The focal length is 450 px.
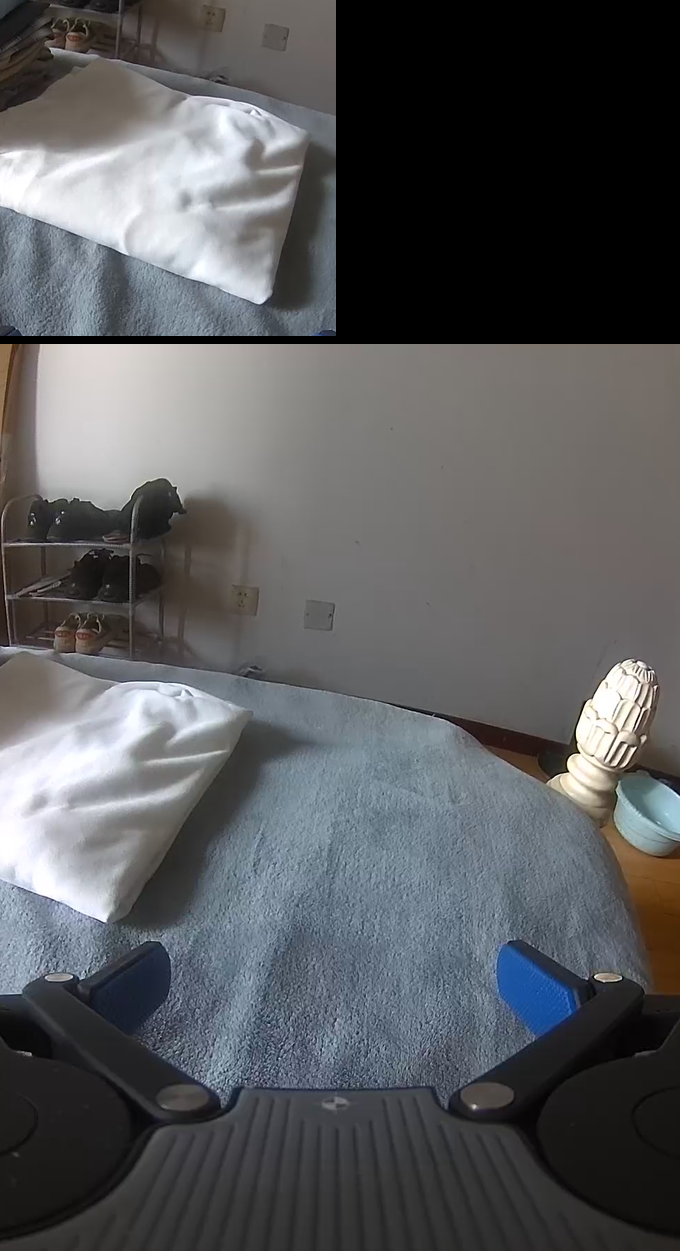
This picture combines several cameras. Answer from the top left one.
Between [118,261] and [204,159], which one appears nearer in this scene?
[118,261]

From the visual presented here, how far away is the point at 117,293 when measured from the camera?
30.6 cm

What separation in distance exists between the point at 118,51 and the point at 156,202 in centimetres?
117.0

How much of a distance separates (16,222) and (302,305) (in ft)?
0.770

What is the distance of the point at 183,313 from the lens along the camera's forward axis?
0.299 m

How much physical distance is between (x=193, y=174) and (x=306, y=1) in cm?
121.5

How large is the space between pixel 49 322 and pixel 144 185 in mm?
133

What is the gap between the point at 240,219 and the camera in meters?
0.345

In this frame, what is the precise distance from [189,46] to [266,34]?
273 mm

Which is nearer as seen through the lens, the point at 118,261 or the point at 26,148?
the point at 118,261

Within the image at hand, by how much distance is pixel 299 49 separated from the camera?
4.778 feet

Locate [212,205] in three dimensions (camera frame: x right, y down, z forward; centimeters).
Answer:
(3.6, 2.9, 35.3)

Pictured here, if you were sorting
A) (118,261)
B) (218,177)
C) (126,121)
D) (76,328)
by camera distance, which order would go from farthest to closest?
(126,121) > (218,177) > (118,261) > (76,328)

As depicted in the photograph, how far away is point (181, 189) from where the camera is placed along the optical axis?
0.361 metres

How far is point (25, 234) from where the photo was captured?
13.39 inches

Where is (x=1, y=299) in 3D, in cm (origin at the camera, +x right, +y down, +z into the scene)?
(-11.8, 9.0, 29.1)

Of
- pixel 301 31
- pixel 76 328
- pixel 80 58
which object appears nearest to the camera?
pixel 76 328

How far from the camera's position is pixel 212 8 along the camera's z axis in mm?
1463

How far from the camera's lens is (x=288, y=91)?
1.543 meters

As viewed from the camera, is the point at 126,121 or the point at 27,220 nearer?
the point at 27,220

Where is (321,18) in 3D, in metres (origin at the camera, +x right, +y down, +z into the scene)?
(0.503, -0.510, 1.379)

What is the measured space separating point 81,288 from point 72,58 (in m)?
0.399

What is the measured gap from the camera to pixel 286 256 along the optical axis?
356 millimetres
